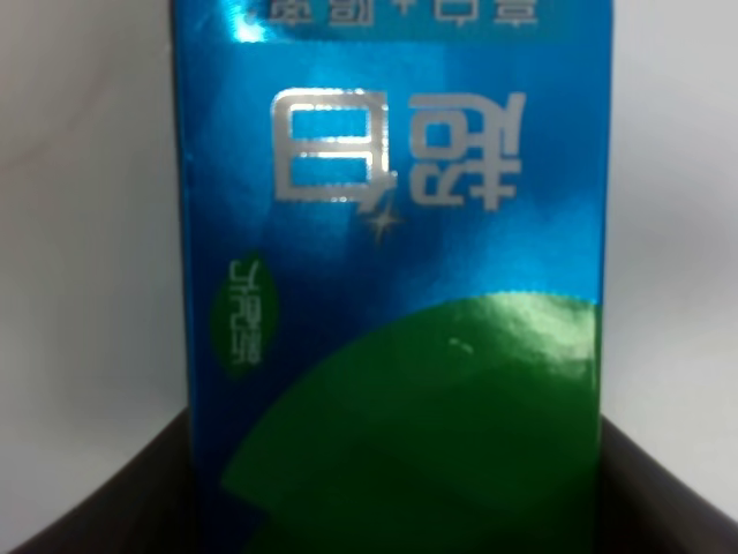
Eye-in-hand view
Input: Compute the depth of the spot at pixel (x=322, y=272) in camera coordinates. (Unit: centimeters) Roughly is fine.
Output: 8cm
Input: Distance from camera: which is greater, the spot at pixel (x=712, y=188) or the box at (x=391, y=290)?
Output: The spot at pixel (x=712, y=188)
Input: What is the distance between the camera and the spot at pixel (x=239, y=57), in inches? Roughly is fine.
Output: 3in
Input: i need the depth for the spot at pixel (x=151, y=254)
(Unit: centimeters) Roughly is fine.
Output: 13cm
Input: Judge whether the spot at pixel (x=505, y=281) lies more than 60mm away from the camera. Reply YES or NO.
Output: YES
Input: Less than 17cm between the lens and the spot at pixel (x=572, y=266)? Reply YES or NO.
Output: YES
